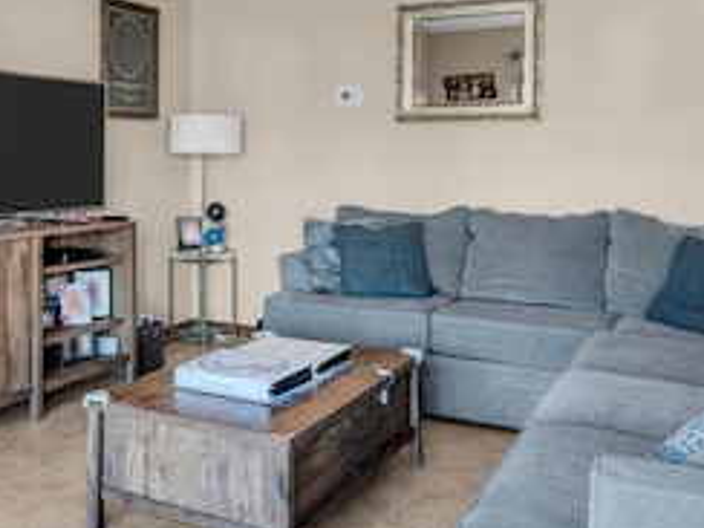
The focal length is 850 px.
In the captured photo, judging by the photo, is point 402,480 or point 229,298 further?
point 229,298

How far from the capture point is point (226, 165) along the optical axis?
17.6 feet

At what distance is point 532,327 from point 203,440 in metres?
1.83

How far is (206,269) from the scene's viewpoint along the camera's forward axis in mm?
5178

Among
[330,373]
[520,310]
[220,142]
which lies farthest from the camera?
[220,142]

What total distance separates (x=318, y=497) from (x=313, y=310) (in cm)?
160

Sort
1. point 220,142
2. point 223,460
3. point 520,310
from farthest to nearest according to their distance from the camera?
1. point 220,142
2. point 520,310
3. point 223,460

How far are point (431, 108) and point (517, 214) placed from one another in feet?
2.55

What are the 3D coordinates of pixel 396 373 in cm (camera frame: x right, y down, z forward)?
(12, 36, 303)

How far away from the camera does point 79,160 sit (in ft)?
13.7

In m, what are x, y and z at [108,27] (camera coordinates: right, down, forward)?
(-1.37, -1.33, 4.49)

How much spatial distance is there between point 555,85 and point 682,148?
662mm

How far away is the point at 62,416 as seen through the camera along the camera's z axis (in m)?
3.70

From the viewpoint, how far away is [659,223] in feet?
14.0

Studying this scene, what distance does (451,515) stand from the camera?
9.65ft

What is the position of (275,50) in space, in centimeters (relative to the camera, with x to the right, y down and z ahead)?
(-49, -133, 518)

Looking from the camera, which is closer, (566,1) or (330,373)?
(330,373)

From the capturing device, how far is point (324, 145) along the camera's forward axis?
16.8 ft

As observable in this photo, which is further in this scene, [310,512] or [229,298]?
[229,298]

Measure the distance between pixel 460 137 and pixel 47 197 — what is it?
89.3 inches

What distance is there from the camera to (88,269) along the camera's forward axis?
156 inches

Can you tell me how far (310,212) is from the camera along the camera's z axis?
17.0ft

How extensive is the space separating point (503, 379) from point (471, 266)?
728 mm
